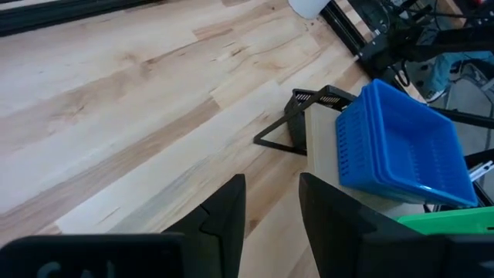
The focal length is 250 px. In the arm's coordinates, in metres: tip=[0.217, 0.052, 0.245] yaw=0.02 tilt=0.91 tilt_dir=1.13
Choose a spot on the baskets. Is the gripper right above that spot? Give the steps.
Baskets: pixel (364, 147)
Going straight down, the gripper lands at: (156, 232)
Gap right in the image ≈ 0.159 m
Gap up in the image ≈ 0.075 m
Image right, in the arm's axes = (cos(yaw), sin(yaw)) = (cos(0.02), sin(0.02)) = (1.000, 0.020)
Image up, in the arm's axes = (-sin(yaw), cos(yaw)) = (-0.020, 1.000)
Move = gap right × image right + gap up × image up = 0.159 × (1.000, 0.020) + 0.075 × (-0.020, 1.000) = (0.158, 0.078) m
New position = tip + move = (0.217, 0.052) + (0.158, 0.078) = (0.375, 0.130) m
Distance to move = √(0.158² + 0.078²) = 0.176 m
Lined up (within 0.02 m)? 0.176 ≥ 0.02, so no
